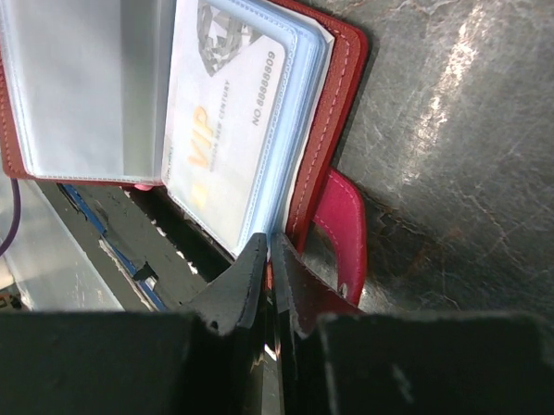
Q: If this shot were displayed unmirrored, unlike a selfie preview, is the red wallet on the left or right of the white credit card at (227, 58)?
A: Right.
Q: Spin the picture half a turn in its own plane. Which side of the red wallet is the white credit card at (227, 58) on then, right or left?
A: Right.
